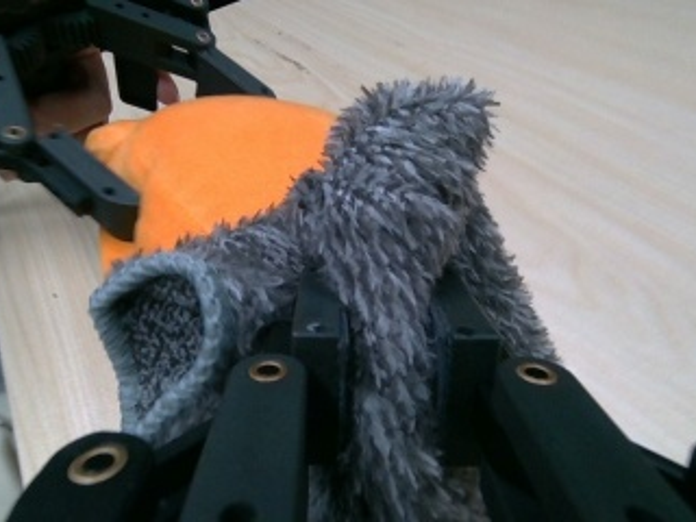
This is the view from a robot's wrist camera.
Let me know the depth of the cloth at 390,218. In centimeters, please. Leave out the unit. 7.9
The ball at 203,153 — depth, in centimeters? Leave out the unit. 12.5
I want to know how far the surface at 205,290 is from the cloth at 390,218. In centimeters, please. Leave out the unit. 3.5
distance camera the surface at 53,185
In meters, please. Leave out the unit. 0.145
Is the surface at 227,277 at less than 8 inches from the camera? Yes
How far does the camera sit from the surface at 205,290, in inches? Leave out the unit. 3.3
